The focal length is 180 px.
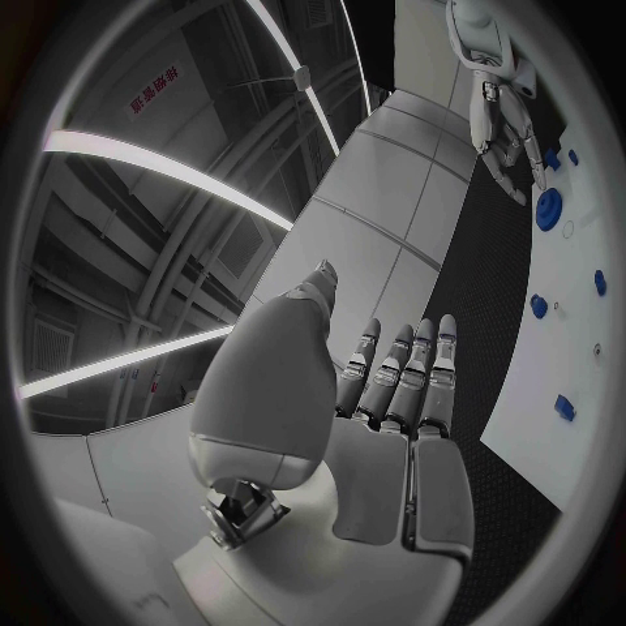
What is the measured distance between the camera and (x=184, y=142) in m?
1.304

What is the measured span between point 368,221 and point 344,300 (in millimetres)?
543

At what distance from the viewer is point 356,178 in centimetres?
136.4

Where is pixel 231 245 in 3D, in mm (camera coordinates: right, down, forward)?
(-1382, -867, 2590)

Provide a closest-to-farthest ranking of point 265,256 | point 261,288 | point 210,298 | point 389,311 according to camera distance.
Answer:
1. point 389,311
2. point 261,288
3. point 210,298
4. point 265,256

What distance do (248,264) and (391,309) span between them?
2.779 metres

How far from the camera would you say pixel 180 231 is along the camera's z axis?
1488 millimetres

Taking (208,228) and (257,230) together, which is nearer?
(208,228)

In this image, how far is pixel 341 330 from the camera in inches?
44.19

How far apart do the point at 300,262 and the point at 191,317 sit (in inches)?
89.37

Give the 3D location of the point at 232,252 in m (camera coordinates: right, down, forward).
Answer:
(-1.397, -0.804, 2.679)

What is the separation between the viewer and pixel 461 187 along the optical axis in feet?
3.710

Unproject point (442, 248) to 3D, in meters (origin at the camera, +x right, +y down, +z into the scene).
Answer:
(0.928, -0.381, 1.081)

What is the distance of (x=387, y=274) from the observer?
1.135m

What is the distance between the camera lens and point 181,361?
250.8 centimetres

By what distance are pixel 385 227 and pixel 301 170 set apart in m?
2.389

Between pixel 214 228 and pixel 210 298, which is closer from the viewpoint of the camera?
pixel 214 228

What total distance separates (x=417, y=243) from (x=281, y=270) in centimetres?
103.5

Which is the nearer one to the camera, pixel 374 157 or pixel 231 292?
pixel 374 157

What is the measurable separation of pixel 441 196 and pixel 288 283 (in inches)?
55.41

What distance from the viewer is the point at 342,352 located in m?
1.091

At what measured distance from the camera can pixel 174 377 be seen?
2.472 metres

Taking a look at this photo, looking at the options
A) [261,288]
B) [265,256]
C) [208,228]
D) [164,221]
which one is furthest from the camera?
[265,256]
